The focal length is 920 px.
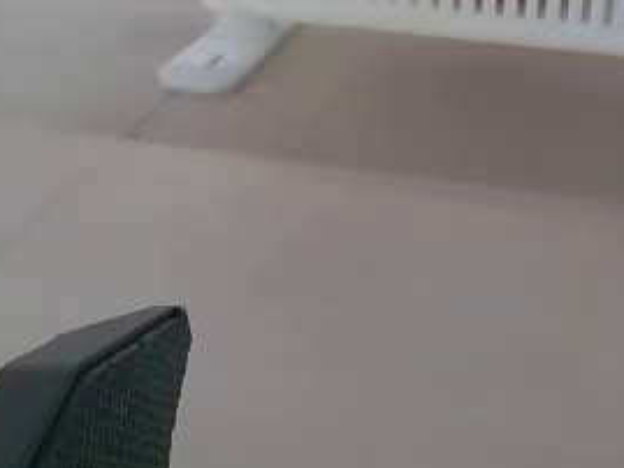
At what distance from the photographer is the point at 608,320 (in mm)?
308

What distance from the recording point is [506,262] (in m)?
0.34

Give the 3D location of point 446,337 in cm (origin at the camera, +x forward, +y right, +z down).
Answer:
(30.4, 4.6, 3.5)

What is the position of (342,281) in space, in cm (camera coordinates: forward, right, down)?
(33.8, 1.2, 1.8)

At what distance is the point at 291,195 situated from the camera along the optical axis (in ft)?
1.30

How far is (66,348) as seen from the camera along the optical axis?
0.09 m

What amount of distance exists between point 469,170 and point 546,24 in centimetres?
7.2

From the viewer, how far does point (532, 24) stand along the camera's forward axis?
0.39 meters

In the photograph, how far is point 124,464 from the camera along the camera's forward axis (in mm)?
85

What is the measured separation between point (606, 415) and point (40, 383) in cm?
22.2

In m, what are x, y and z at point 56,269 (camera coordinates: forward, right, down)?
(0.355, -0.094, 0.014)

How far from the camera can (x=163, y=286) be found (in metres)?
0.34

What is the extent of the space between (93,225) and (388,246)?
120mm

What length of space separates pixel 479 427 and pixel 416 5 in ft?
0.69

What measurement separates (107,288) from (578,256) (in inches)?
6.95

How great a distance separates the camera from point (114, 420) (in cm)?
8.4

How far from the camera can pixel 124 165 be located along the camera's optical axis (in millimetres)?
428

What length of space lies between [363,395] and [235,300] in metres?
0.07
